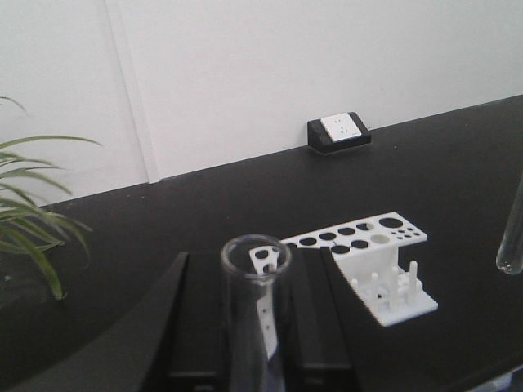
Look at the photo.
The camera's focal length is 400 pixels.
Question: 5 cm: is the white power socket seen at (340,126) wider than that?
Answer: yes

Question: Depth to the white power socket seen at (340,126), please.
Answer: 107.7 cm

